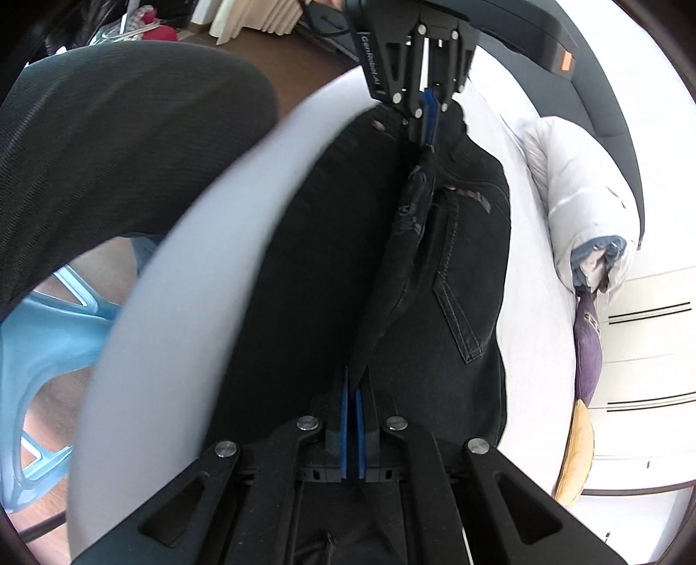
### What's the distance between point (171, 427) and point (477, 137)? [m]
Approximately 0.594 m.

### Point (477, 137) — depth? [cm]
Around 40.1 cm.

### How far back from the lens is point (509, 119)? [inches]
Close to 22.6 in.

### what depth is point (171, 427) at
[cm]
It's about 10.7 cm away.

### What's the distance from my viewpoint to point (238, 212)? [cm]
I'd estimate 14.7 cm.

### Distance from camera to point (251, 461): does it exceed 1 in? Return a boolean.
True

